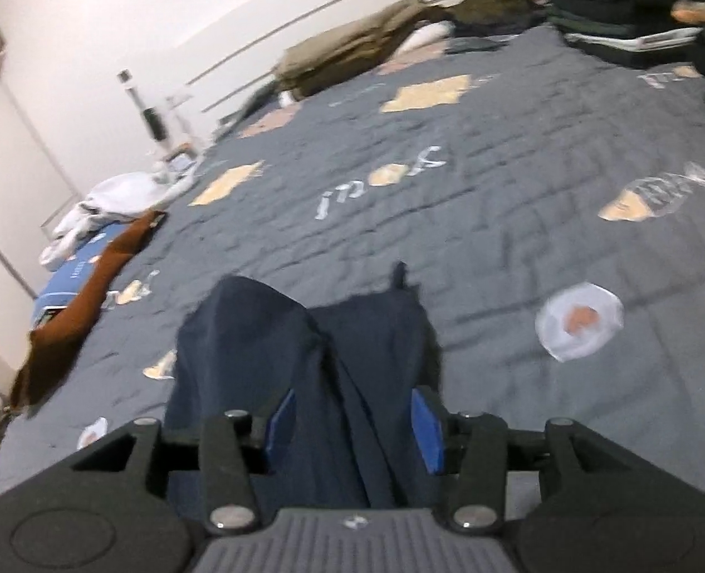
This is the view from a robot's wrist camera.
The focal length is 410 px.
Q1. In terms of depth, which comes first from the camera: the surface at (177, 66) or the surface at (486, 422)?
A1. The surface at (486, 422)

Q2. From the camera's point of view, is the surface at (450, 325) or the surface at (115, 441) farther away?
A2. The surface at (450, 325)

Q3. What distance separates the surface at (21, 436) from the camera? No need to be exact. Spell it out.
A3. Twenty-one inches

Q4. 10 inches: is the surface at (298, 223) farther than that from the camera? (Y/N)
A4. Y

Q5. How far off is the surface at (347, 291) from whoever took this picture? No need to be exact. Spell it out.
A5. Sixteen inches

